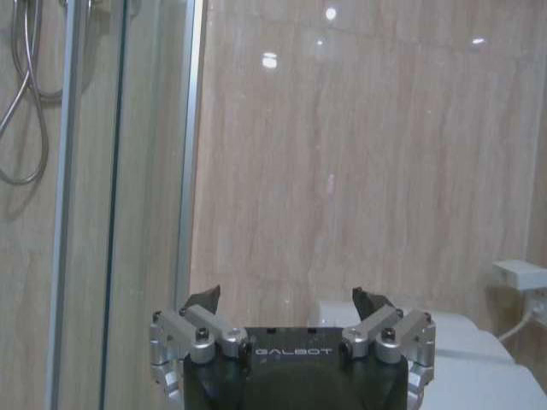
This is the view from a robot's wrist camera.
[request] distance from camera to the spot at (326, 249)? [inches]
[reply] 31.7 inches
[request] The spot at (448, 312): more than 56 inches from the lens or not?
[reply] nope
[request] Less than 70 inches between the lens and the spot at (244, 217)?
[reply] yep
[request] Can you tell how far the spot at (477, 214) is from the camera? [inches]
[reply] 32.6 inches
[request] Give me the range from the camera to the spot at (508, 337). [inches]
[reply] 32.4 inches
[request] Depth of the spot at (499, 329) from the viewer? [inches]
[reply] 32.7 inches
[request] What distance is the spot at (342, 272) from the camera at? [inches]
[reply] 31.8 inches
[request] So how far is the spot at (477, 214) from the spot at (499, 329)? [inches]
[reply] 10.6 inches
